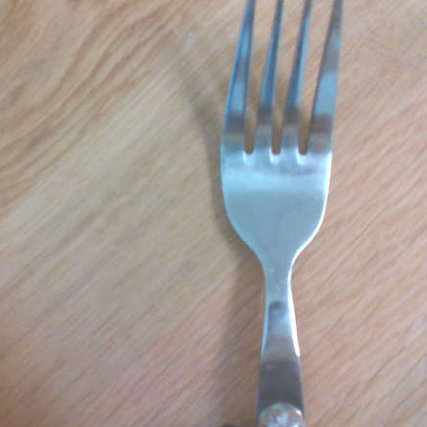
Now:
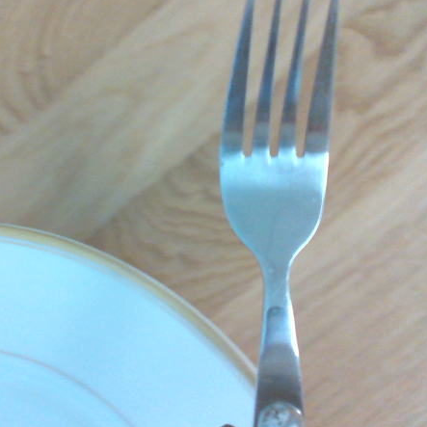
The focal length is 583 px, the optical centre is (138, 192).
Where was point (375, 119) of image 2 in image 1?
[114, 6]
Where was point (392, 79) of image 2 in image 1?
out of view
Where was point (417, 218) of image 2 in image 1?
[176, 135]
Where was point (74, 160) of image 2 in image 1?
out of view
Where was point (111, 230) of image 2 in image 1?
out of view
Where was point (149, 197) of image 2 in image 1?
out of view
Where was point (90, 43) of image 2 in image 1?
out of view
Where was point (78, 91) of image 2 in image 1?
out of view
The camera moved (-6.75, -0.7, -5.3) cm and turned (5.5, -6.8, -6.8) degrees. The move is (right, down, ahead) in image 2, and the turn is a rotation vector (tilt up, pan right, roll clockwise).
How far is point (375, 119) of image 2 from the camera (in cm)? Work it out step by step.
In image 1: (114, 6)
Lens distortion: small
With the camera's turn undone = (114, 6) rotated by (-5.5, 6.8, 6.8) degrees = (201, 68)
Parallax in x = 201 − 375 = -174 px
Pixels from centre = 201 − 138 = 63 px
Depth = (focal length × move right − pixels from centre × move ahead) / parallax = (583 × (-6.75) − 63 × (-5.3)) / (-174) = (-3935.25 − (-333.9)) / (-174) = -3601.35 / (-174) = 20.7 cm
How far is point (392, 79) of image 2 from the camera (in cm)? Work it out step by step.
In image 1: out of view, so can't triangulate
Depth ≈ 21.2 cm
